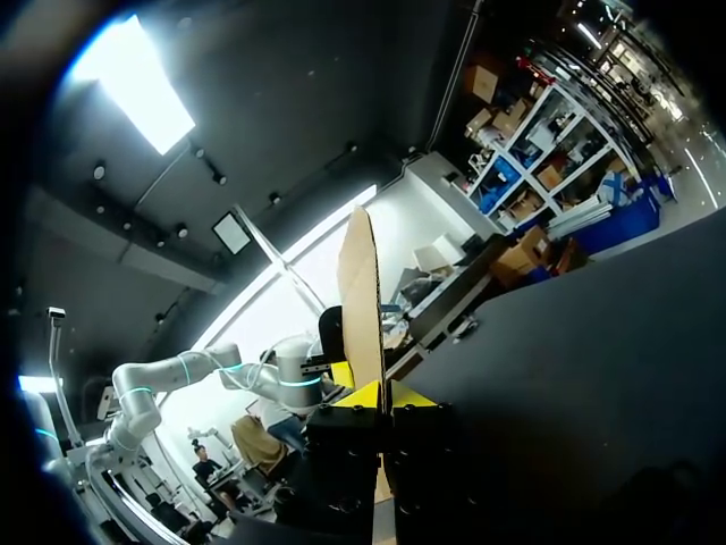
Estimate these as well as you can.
camera-to-spot at pixel (427, 160) distance:
3.62 m.
the spot at pixel (376, 139) observed depth:
3.49 m.
farther item, the spot at pixel (388, 175) vs the spot at pixel (484, 321):
The spot at pixel (388, 175).
depth at the spot at pixel (529, 435):
0.18 m.
depth to the spot at pixel (213, 460):
2.20 m.
true distance the spot at pixel (376, 139) to the spot at pixel (464, 164):
1.56 m.
the spot at pixel (464, 164) camera distance:
3.44 m.
